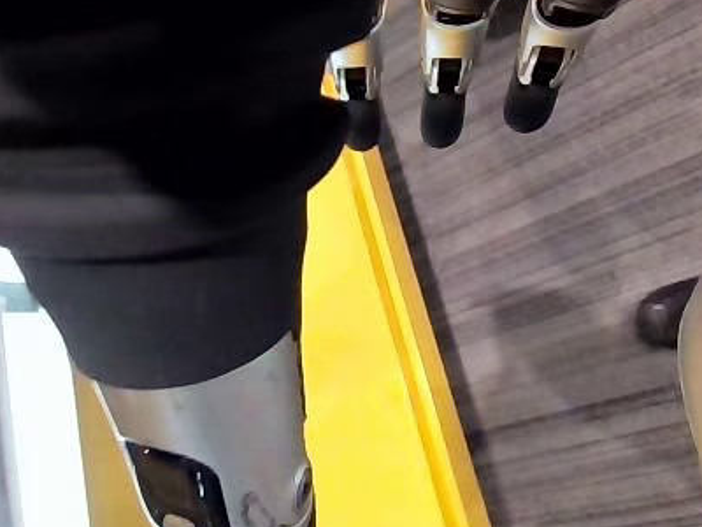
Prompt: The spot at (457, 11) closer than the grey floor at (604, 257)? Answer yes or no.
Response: yes

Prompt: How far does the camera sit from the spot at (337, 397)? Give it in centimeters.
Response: It's 49.2 cm away.

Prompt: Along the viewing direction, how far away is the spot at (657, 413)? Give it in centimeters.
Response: Approximately 54.5 cm.

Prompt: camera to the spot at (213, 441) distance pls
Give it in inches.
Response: Roughly 2.5 in from the viewpoint.

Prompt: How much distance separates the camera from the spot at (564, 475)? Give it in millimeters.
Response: I'd estimate 581 mm.

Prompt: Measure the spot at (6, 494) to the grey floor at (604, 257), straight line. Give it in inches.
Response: About 36.7 in, straight-line.

